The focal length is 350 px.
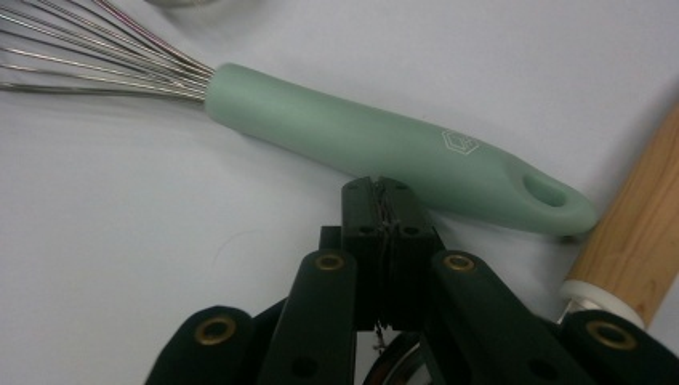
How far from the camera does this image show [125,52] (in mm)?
155

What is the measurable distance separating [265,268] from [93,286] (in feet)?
0.198

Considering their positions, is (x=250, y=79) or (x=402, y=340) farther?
(x=250, y=79)

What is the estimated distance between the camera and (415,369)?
86mm

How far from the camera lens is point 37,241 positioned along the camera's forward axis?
0.127m

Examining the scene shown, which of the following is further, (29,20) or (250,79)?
(29,20)

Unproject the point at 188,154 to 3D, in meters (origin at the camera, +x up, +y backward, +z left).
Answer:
(0.015, -0.137, 0.059)

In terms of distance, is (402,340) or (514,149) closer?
(402,340)

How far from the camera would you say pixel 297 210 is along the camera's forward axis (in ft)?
0.410

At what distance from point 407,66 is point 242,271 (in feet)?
0.343

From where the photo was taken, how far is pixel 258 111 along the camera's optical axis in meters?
0.118

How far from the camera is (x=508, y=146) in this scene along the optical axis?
0.422 feet

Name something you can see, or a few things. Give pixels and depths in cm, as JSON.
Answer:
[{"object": "pale green handle", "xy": [385, 145], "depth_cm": 9.4}]

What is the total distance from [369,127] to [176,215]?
78 millimetres

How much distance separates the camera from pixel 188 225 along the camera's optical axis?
0.413 feet

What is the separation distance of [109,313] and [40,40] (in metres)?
0.139

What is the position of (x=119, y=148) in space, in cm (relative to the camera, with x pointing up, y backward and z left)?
(1.8, -14.0, 8.9)

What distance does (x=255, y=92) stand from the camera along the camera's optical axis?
0.117 m
